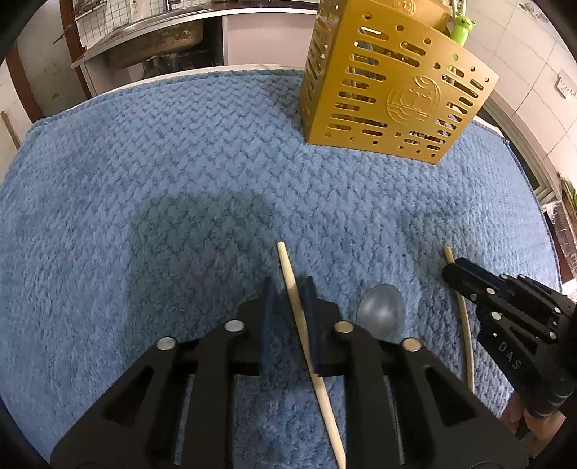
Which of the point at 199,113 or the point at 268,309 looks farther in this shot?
the point at 199,113

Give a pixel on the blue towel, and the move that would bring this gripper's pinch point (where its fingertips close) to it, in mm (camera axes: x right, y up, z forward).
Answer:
(179, 180), offset (-80, 72, 18)

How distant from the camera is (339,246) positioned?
14.2 cm

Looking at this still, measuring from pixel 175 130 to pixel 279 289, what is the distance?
0.541 ft

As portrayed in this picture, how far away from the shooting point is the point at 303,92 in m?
0.186

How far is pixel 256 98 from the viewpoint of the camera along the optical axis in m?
0.201

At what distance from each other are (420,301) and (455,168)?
180 mm

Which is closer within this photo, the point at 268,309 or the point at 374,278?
the point at 268,309

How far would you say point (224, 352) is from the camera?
0.061 meters

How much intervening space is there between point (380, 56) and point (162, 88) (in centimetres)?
24.5

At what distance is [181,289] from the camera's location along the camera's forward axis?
118 mm

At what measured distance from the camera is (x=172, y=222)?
0.441ft

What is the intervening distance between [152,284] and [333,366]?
0.370ft

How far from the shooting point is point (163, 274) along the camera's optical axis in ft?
0.393

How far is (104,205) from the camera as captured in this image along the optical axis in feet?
0.432

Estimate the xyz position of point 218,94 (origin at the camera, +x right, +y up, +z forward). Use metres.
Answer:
(-0.075, 0.146, 0.200)

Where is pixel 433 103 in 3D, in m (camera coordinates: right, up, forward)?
(0.118, 0.103, 0.131)

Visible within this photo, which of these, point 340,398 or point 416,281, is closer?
point 340,398
